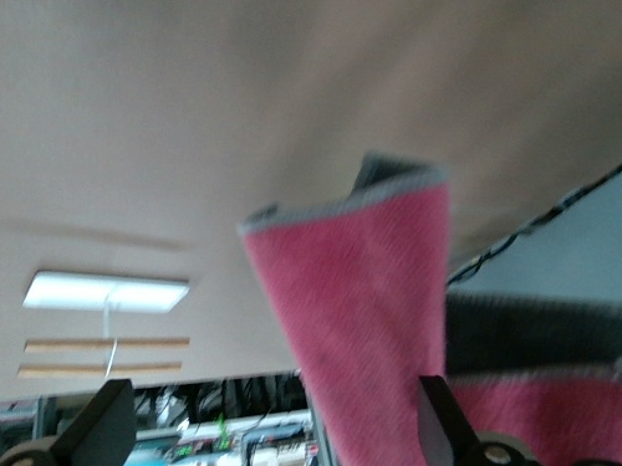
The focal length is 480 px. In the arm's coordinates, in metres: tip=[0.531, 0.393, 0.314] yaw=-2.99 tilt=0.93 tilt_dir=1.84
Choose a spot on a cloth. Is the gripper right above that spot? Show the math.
Cloth: pixel (362, 318)
Where the gripper would land: (268, 317)
Offset right in the picture ≈ 0.032 m
Offset up in the picture ≈ 0.006 m
Picture right, in the arm's axes = (cos(yaw), sin(yaw)) = (cos(-2.99), sin(-2.99)) = (-0.989, -0.151)
Picture up, in the arm's axes = (-sin(yaw), cos(yaw)) = (0.151, -0.989)
Move = offset right × picture right + offset up × picture up = 0.032 × (-0.989, -0.151) + 0.006 × (0.151, -0.989) = (-0.031, -0.011) m
Target = tip + move = (0.531, 0.393) + (-0.031, -0.011) = (0.500, 0.382) m
Distance to move = √((-0.031)² + (-0.011)²) = 0.033 m
Lined up (within 0.02 m)? 0.033 ≥ 0.02, so no
